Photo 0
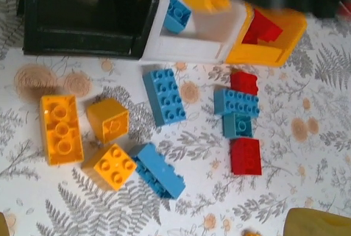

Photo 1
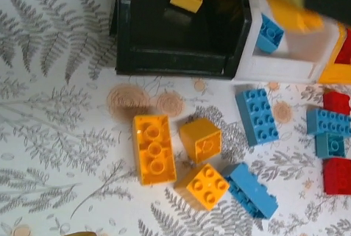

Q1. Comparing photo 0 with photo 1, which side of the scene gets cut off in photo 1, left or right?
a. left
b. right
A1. b

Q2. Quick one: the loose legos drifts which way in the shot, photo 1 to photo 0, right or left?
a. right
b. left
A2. b

